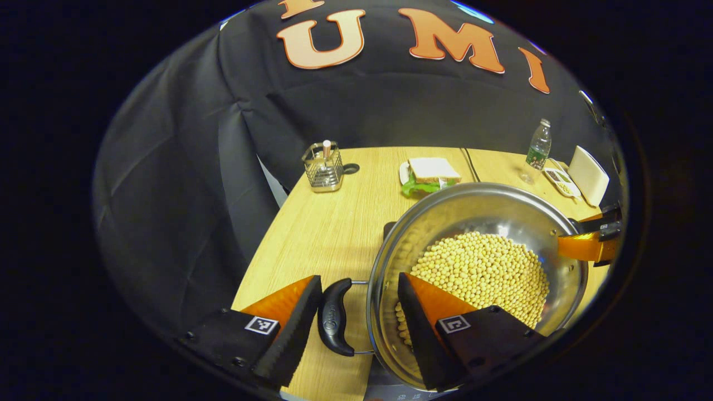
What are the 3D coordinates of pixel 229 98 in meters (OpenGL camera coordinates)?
(-0.476, 0.442, -0.430)

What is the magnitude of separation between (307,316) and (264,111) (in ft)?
2.386

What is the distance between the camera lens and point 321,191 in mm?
427

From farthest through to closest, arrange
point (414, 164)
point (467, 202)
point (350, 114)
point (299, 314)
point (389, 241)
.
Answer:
point (350, 114)
point (414, 164)
point (467, 202)
point (389, 241)
point (299, 314)

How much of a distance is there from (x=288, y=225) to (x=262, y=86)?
0.582 meters

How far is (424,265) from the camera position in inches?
7.99

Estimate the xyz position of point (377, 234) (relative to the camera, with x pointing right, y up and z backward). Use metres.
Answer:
(0.039, -0.065, -0.314)

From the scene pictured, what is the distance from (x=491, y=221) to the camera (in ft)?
0.680

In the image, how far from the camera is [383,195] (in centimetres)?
39.5

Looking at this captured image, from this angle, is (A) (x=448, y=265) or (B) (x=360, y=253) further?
(B) (x=360, y=253)

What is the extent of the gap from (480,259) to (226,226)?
691 millimetres

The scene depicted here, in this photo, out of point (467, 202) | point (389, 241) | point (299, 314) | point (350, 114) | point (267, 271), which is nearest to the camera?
point (299, 314)

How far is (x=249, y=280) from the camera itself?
0.835 feet

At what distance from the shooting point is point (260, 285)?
24.7cm

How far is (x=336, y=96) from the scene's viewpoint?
50.4 cm

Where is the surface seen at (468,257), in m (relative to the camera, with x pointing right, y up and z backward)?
(0.150, -0.083, -0.194)

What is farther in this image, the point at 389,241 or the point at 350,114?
the point at 350,114

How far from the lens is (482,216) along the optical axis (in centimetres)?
21.1

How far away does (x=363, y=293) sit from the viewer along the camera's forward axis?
8.92 inches

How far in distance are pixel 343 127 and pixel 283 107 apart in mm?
252

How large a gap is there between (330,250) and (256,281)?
154 mm

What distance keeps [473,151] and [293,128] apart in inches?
27.12

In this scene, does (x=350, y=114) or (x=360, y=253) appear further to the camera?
(x=350, y=114)
